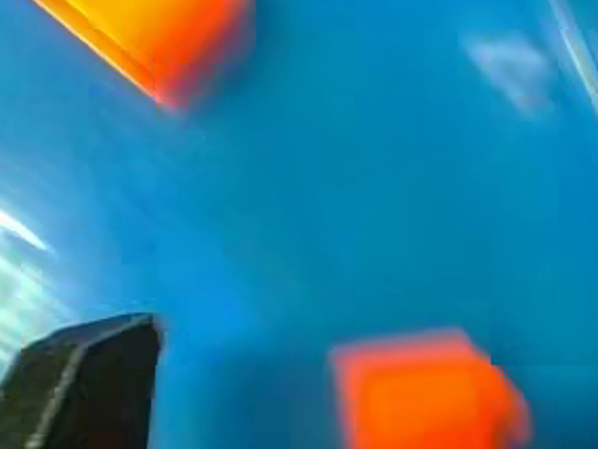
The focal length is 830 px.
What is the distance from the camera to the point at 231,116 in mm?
136

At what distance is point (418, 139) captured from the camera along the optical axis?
0.139m

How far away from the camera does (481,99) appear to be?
0.465 ft

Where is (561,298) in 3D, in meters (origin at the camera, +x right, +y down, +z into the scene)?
(0.043, 0.012, 0.132)

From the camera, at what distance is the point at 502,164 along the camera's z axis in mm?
139

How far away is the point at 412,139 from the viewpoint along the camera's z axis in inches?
5.48

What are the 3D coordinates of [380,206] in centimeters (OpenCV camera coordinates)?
(1.3, -0.3, 13.5)

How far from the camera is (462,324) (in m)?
0.129

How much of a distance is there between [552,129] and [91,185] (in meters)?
0.076

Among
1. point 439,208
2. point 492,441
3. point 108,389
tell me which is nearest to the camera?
point 108,389

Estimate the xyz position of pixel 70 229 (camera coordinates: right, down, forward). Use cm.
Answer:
(-3.5, 0.1, 12.9)

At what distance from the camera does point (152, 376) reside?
0.101 m

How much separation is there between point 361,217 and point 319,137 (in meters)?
0.015

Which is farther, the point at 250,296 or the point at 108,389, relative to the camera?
the point at 250,296

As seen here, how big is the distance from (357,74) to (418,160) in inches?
0.69

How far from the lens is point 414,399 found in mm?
112

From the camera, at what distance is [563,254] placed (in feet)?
0.441

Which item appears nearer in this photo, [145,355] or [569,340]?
[145,355]

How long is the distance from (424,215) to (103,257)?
0.051 metres

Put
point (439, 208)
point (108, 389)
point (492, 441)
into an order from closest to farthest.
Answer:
point (108, 389)
point (492, 441)
point (439, 208)

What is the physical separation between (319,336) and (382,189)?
2.7cm

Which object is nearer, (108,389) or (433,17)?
(108,389)

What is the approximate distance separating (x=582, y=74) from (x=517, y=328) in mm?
46
